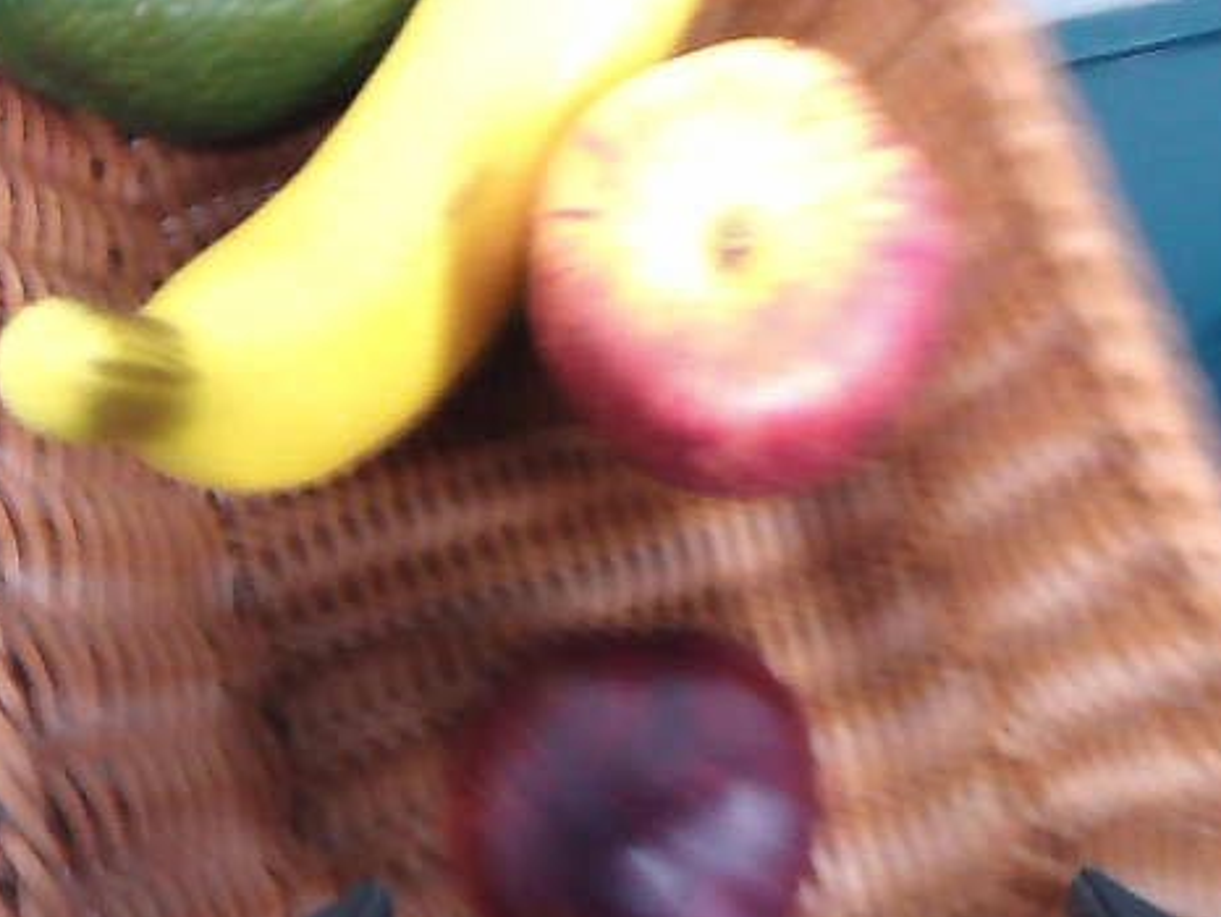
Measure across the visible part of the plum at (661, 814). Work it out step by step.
Real size ≈ 5.6 cm
Endpoints: (451, 840), (818, 796)
Size in pixels = sqrt((818 - 451)^2 + (840 - 796)^2) = 370 px
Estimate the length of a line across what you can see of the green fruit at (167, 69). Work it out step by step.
Real size ≈ 6.4 cm
Endpoints: (3, 69), (370, 69)
Size in pixels = 370 - 3 = 367 px
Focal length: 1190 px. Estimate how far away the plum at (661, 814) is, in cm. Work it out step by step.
Depth = focal length * real size / size in pixels = 1190 * 5.6 / 370 = 18.0 cm
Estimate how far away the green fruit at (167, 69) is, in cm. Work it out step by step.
Depth = focal length * real size / size in pixels = 1190 * 6.4 / 367 = 20.8 cm
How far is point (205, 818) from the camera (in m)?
0.19
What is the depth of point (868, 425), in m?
0.20
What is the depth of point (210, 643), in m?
0.21
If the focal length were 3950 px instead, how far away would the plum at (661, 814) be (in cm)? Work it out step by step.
Depth = focal length * real size / size in pixels = 3950 * 5.6 / 370 = 59.8 cm
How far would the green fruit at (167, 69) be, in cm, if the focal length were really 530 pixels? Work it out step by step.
Depth = focal length * real size / size in pixels = 530 * 6.4 / 367 = 9.2 cm
